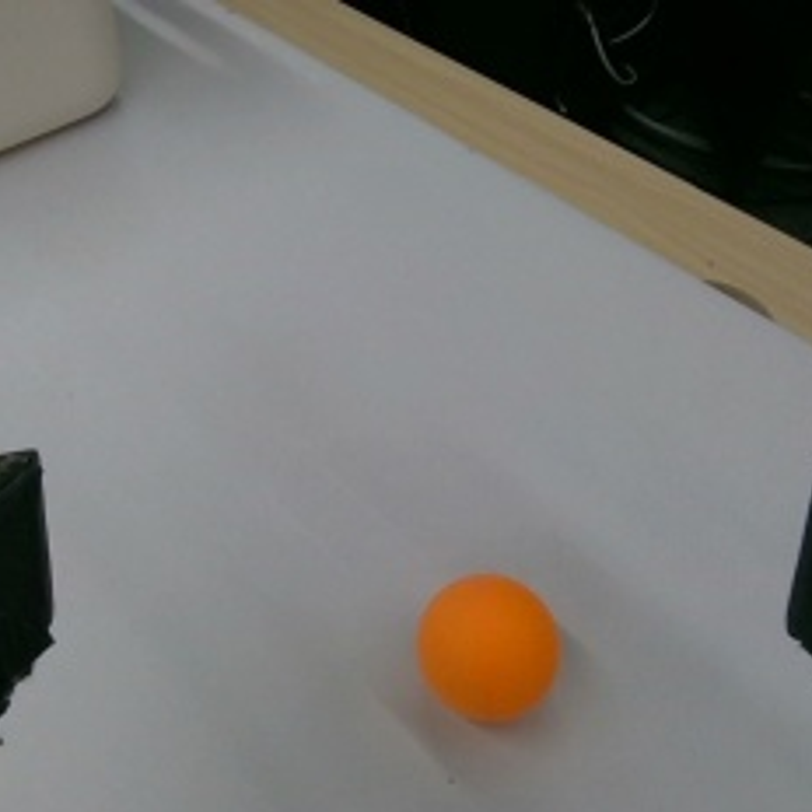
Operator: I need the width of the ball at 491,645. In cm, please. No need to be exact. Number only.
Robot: 4
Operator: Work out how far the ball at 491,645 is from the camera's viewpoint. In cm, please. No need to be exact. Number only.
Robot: 19
